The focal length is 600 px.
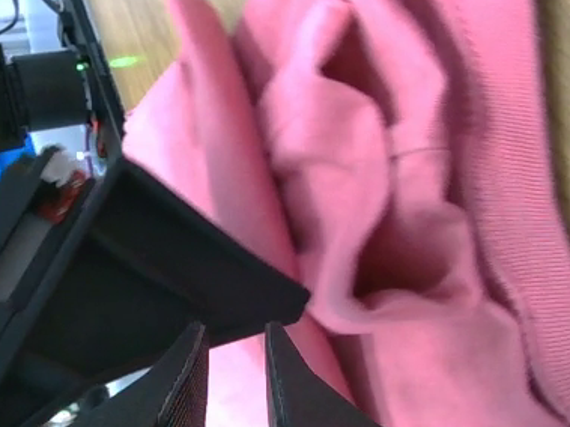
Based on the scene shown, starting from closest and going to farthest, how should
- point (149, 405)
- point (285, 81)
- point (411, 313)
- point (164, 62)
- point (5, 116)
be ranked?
1. point (149, 405)
2. point (411, 313)
3. point (285, 81)
4. point (164, 62)
5. point (5, 116)

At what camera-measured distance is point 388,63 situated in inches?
6.70

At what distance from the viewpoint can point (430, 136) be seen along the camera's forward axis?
15.9 cm

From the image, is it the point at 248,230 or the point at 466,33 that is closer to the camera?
the point at 466,33

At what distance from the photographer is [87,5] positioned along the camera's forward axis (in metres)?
0.464

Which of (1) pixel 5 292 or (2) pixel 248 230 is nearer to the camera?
(1) pixel 5 292

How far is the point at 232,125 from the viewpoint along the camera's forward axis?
8.95 inches

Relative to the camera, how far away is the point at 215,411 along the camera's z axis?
29.2 cm

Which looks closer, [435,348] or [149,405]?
[149,405]

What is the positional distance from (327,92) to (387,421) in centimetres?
11.9

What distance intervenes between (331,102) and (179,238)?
6.3 centimetres

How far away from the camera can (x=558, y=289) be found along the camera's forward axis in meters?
0.140

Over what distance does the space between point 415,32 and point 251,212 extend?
0.295 ft

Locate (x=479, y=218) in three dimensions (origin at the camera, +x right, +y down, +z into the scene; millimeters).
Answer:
(50, 2, 157)

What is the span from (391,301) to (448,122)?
0.172ft

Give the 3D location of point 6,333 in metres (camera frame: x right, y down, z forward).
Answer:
(-0.068, 0.029, 0.140)

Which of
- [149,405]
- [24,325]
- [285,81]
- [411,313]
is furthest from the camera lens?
[285,81]

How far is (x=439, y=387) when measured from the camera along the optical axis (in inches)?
7.27

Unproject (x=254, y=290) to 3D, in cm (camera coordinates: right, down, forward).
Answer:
(-0.9, 2.4, 18.3)

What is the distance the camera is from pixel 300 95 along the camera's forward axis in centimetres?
20.1

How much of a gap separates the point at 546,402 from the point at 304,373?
0.083 meters

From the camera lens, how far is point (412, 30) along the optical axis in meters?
0.159
